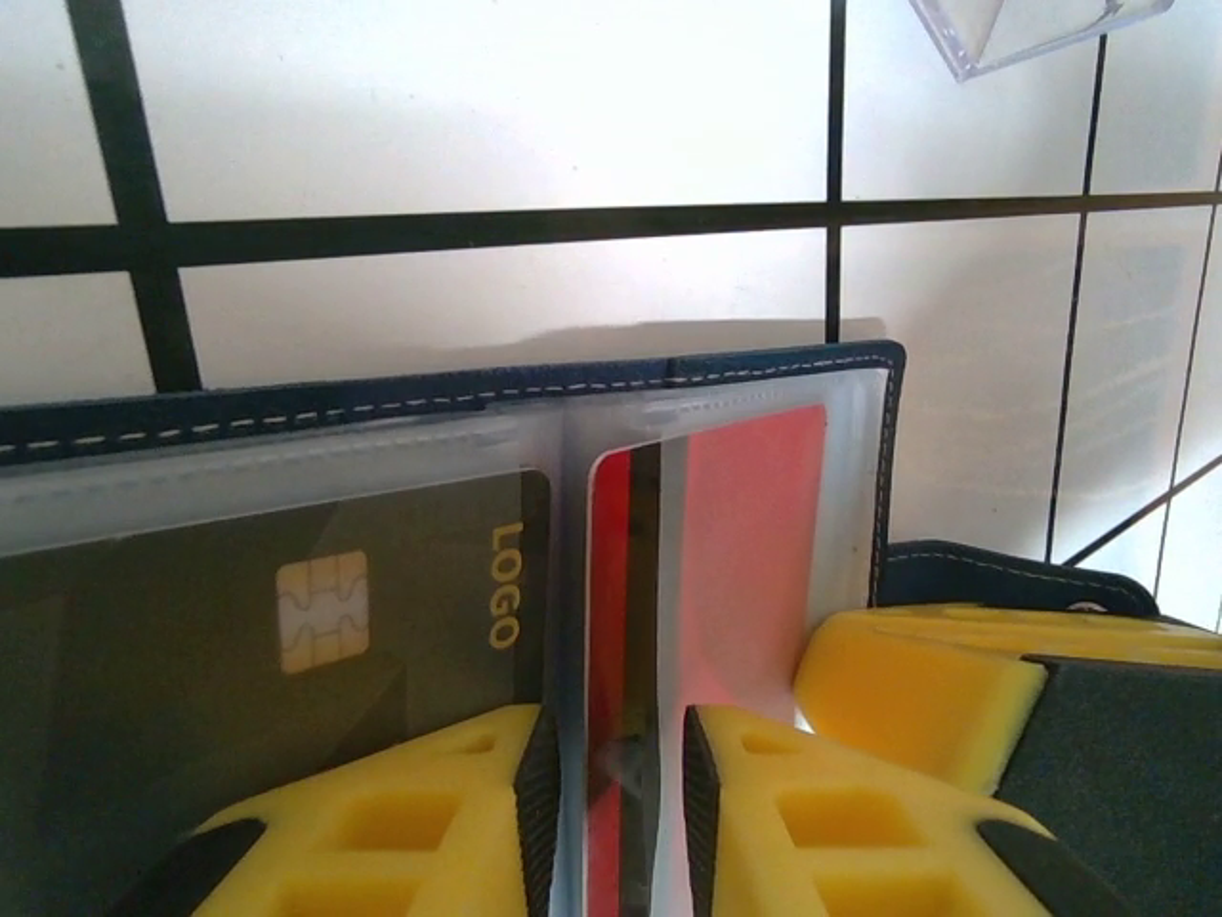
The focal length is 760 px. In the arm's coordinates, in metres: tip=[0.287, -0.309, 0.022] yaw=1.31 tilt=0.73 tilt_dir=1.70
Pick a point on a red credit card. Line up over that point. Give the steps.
Red credit card: pixel (755, 554)
Going straight down, the gripper lands at: (601, 726)
Error right in the image ~ 0.030 m
Error up in the image ~ 0.016 m
Image right, in the arm's axes = (cos(yaw), sin(yaw)) = (cos(1.31), sin(1.31)) = (0.258, 0.966)
Image up, in the arm's axes = (-sin(yaw), cos(yaw)) = (-0.966, 0.258)
Move = error right * image right + error up * image up = 0.030 * (0.258, 0.966) + 0.016 * (-0.966, 0.258) = (-0.008, 0.033) m
Goal = tip + move = (0.287, -0.309) + (-0.008, 0.033) = (0.279, -0.276) m
Distance to move = sqrt((-0.008)**2 + 0.033**2) = 0.034 m
Lined up already (within 0.02 m)? 0.034 >= 0.02, so no
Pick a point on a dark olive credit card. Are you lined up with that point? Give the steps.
Dark olive credit card: pixel (230, 631)
Going straight down, the gripper lands at: (601, 726)
Error right in the image ~ -0.042 m
Error up in the image ~ 0.024 m
Image right, in the arm's axes = (cos(yaw), sin(yaw)) = (cos(1.31), sin(1.31)) = (0.258, 0.966)
Image up, in the arm's axes = (-sin(yaw), cos(yaw)) = (-0.966, 0.258)
Move = error right * image right + error up * image up = -0.042 * (0.258, 0.966) + 0.024 * (-0.966, 0.258) = (-0.034, -0.034) m
Goal = tip + move = (0.287, -0.309) + (-0.034, -0.034) = (0.253, -0.343) m
Distance to move = sqrt((-0.034)**2 + (-0.034)**2) = 0.048 m
Lined up (within 0.02 m)? 0.048 >= 0.02, so no
